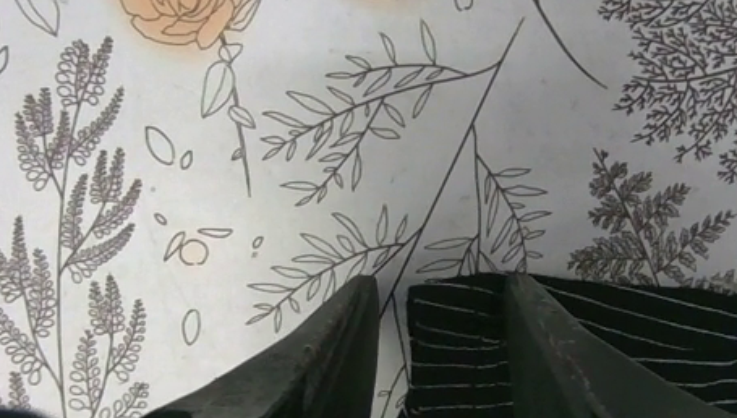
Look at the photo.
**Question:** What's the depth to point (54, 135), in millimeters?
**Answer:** about 154 millimeters

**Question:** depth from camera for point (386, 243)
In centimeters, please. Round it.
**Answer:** about 15 centimeters

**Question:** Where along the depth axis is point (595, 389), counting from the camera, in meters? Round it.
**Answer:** about 0.08 meters

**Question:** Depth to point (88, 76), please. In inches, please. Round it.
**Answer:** about 6 inches

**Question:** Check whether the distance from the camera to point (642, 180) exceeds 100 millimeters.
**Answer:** yes

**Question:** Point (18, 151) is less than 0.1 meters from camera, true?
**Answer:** no

